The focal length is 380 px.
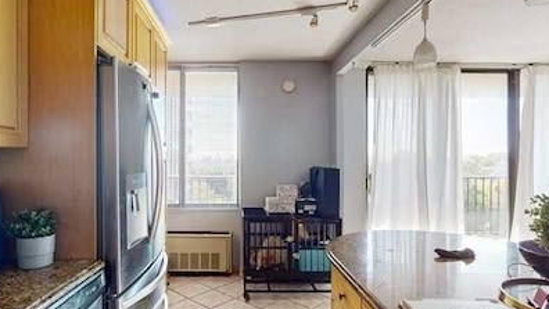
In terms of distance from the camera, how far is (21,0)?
1499 mm

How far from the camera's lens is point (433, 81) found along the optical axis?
3855mm

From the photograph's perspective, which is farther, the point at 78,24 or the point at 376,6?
the point at 376,6

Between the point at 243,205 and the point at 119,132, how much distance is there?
103 inches

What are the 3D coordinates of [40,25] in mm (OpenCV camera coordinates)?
(-973, -535, 1530)

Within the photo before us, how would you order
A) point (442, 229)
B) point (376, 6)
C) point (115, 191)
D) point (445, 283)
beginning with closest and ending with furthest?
point (445, 283) < point (115, 191) < point (376, 6) < point (442, 229)

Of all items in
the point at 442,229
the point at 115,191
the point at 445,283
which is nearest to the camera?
the point at 445,283

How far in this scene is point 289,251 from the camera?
11.7 ft

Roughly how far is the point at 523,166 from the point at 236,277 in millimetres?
3035

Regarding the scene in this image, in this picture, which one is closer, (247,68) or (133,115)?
(133,115)

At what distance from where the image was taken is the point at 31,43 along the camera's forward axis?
5.02 ft

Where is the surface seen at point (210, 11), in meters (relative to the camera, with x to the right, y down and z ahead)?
(-0.45, -0.98, 2.64)

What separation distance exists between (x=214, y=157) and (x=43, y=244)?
9.12 feet

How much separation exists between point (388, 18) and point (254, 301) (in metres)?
2.44

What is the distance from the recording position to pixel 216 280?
3773 mm

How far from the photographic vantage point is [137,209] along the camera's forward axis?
173 centimetres

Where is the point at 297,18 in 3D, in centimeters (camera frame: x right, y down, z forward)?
(16, -99, 283)

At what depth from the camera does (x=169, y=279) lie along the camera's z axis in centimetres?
374

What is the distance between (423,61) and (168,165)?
279cm

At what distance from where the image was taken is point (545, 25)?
2930 mm

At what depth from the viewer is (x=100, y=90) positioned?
155 centimetres

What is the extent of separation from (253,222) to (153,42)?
5.89 ft

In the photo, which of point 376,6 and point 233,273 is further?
point 233,273
